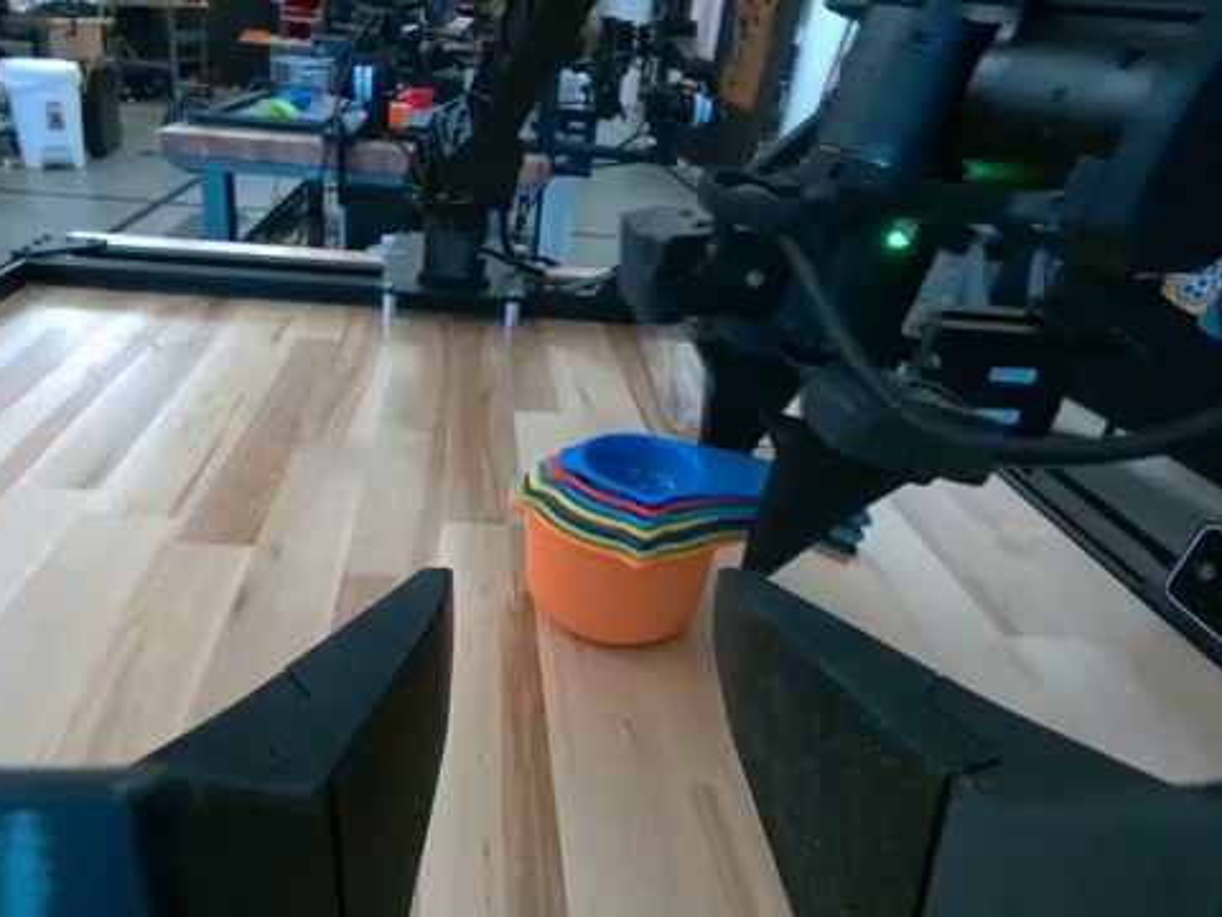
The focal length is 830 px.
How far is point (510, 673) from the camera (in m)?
0.335
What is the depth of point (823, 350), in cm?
27.1
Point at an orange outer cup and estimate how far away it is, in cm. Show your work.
Location: (619, 602)
Opposite edges: (527, 568), (699, 603)
Size in the image = sqrt((699 - 527)^2 + (603 - 568)^2) = 176 px
Physical size: about 7.7 cm
Depth = focal length * physical size / size in the image = 830 * 7.7 / 176 = 36.3 cm
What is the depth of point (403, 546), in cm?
40.9
